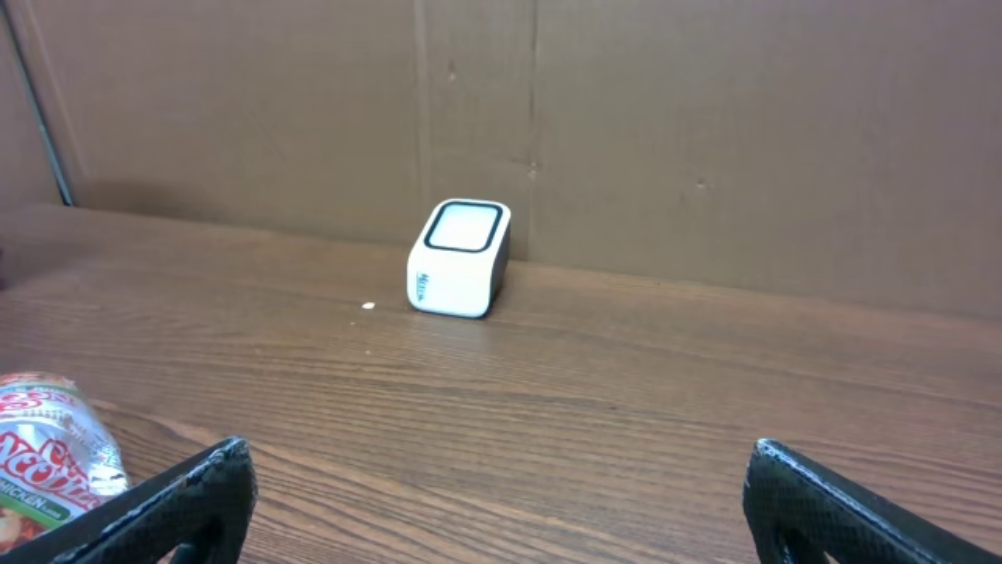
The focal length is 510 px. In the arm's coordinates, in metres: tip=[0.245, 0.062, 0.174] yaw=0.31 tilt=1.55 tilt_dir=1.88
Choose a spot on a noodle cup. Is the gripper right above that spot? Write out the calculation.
Noodle cup: pixel (46, 455)
Going straight down, the gripper lands: below the image
Gap right in the image ~ -0.213 m
Gap up in the image ~ 0.105 m
Image right, in the arm's axes = (cos(yaw), sin(yaw)) = (cos(0.31), sin(0.31)) = (0.952, 0.305)
Image up, in the arm's axes = (-sin(yaw), cos(yaw)) = (-0.305, 0.952)
Move = gap right * image right + gap up * image up = -0.213 * (0.952, 0.305) + 0.105 * (-0.305, 0.952) = (-0.235, 0.035) m
New position = tip + move = (0.245, 0.062) + (-0.235, 0.035) = (0.010, 0.097) m
Length of the move = sqrt((-0.235)**2 + 0.035**2) = 0.238 m
Lined up (within 0.02 m)? 0.238 >= 0.02, so no
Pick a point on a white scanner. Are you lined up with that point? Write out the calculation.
White scanner: pixel (462, 257)
Going straight down, the gripper lands: below the image
Gap right in the image ~ -0.038 m
Gap up in the image ~ 0.397 m
Image right, in the arm's axes = (cos(yaw), sin(yaw)) = (cos(0.31), sin(0.31)) = (0.952, 0.305)
Image up, in the arm's axes = (-sin(yaw), cos(yaw)) = (-0.305, 0.952)
Move = gap right * image right + gap up * image up = -0.038 * (0.952, 0.305) + 0.397 * (-0.305, 0.952) = (-0.157, 0.366) m
New position = tip + move = (0.245, 0.062) + (-0.157, 0.366) = (0.088, 0.428) m
Length of the move = sqrt((-0.157)**2 + 0.366**2) = 0.398 m
Lined up (within 0.02 m)? 0.398 >= 0.02, so no
